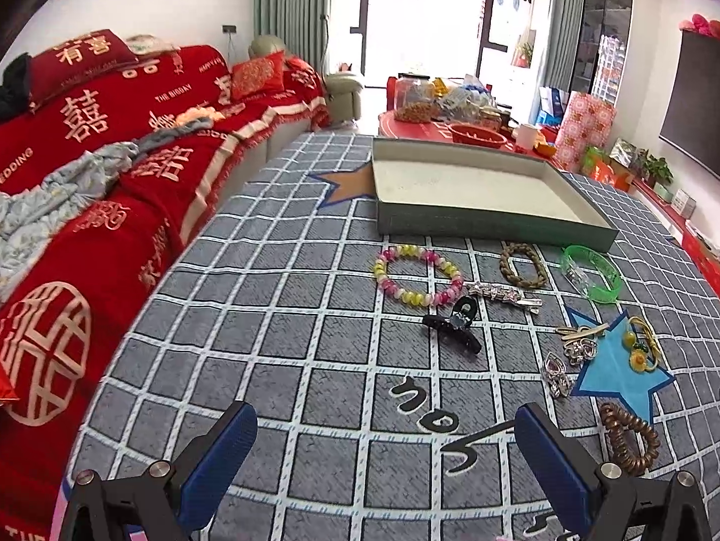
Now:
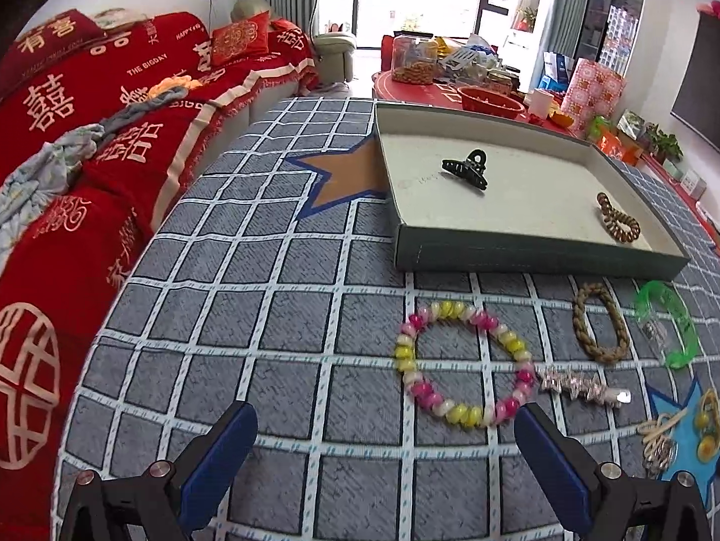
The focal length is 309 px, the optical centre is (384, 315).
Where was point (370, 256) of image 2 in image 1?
[363, 227]
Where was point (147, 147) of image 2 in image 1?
[179, 168]
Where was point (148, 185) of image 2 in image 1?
[178, 201]
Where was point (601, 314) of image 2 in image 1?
[526, 263]
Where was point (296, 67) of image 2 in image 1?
[309, 105]
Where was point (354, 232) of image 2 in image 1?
[354, 215]
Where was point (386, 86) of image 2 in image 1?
[389, 125]
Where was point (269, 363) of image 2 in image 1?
[297, 274]
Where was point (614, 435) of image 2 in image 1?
[532, 329]
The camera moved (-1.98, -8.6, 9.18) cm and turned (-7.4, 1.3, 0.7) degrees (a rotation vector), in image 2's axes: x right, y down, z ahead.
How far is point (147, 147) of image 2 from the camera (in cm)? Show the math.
Match in image 1: (179, 168)
Lens distortion: too large to triangulate
Estimated depth ≈ 55.8 cm
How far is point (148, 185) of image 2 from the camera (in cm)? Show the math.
Match in image 1: (178, 201)
Lens distortion: too large to triangulate
Estimated depth ≈ 56.9 cm
